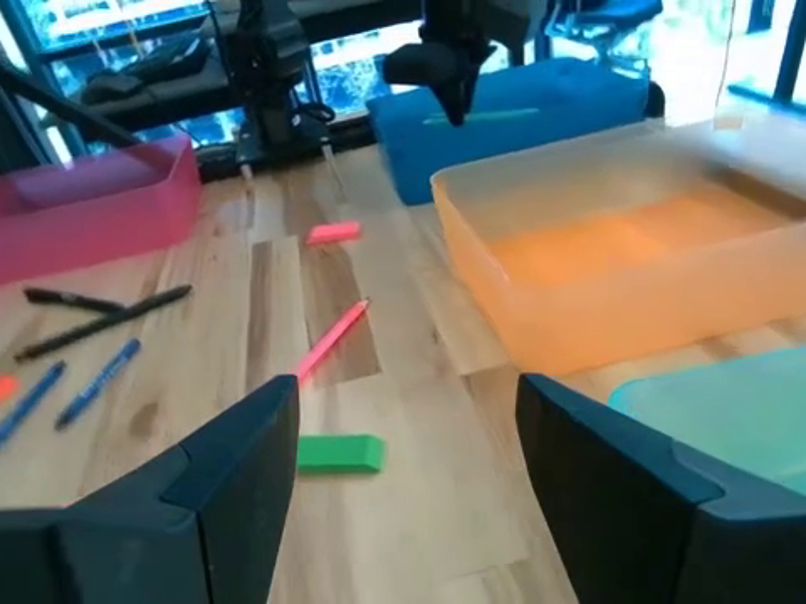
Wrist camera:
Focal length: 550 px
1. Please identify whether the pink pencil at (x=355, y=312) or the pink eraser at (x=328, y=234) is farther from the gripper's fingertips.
pink eraser
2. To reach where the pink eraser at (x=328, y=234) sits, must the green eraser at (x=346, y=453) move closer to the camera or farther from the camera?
farther
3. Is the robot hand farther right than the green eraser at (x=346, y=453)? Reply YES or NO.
YES
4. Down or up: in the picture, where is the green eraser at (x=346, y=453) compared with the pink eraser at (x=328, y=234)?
down
